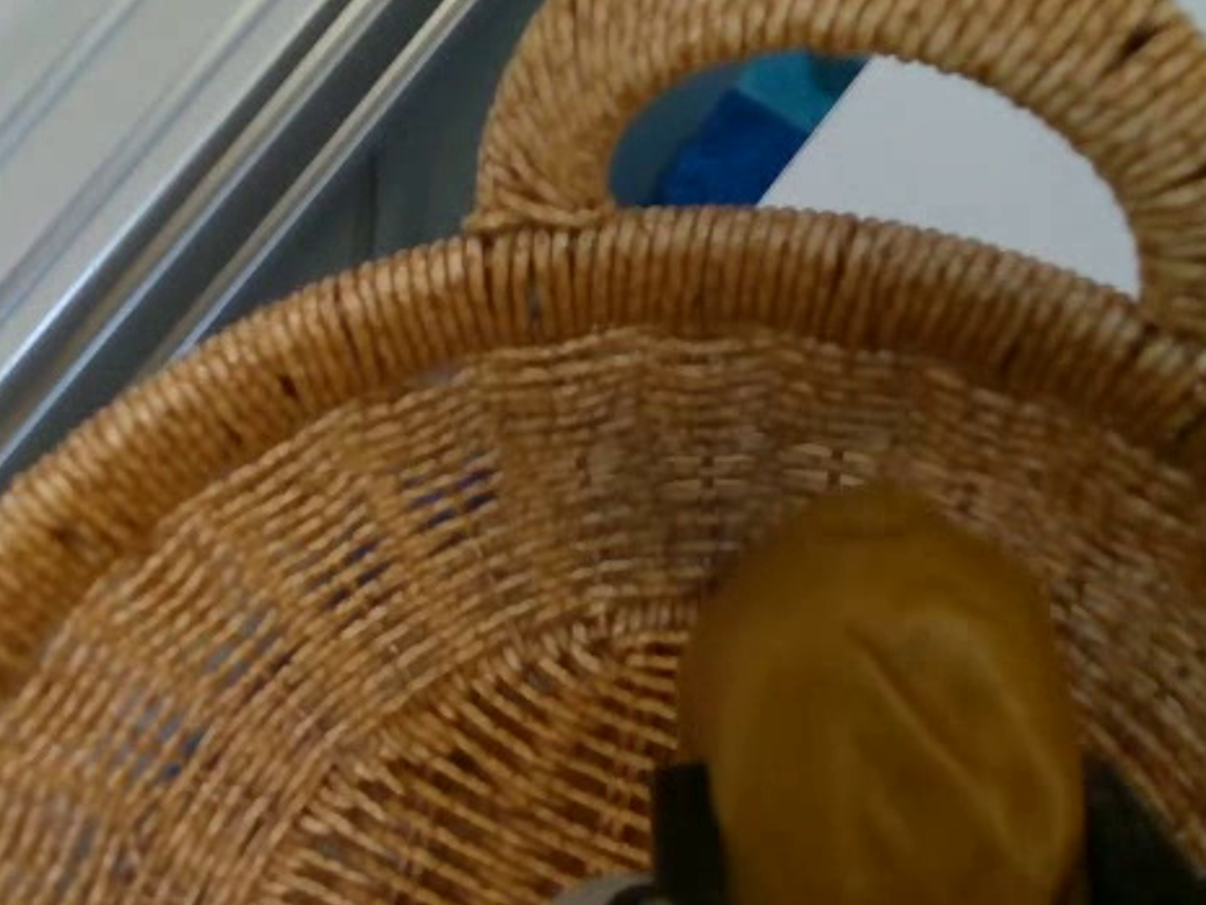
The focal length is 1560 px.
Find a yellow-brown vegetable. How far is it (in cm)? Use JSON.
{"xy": [893, 763], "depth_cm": 16.1}
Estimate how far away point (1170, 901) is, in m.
0.15
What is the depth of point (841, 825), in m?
0.16
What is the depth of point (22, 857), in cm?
25.7
